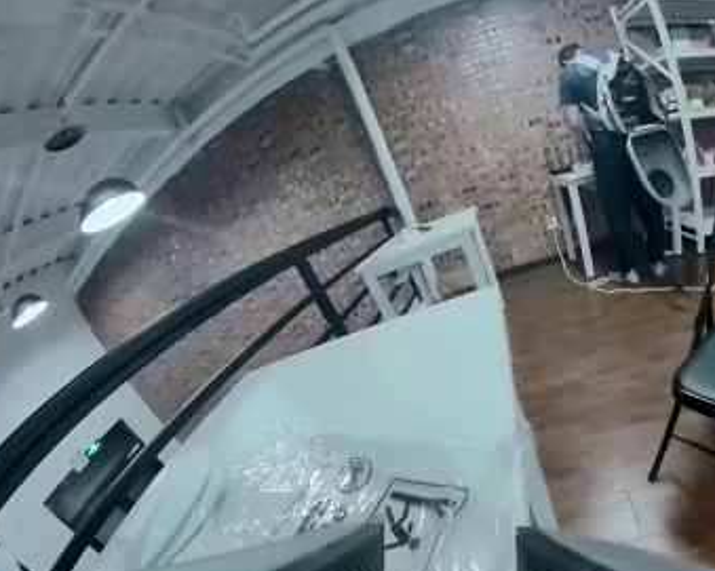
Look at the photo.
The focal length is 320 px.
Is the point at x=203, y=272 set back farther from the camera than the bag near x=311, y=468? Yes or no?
yes
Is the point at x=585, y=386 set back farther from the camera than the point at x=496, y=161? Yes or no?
no
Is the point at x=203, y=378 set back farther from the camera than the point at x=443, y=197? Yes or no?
yes
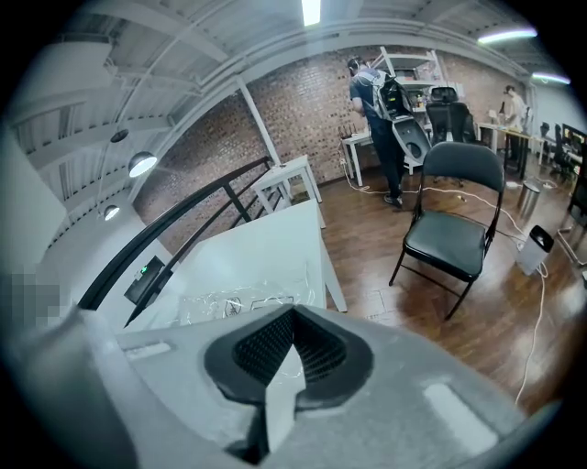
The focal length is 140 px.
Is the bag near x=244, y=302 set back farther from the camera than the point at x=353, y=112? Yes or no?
no
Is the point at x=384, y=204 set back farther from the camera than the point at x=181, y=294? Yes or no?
yes
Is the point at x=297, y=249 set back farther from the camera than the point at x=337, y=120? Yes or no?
no
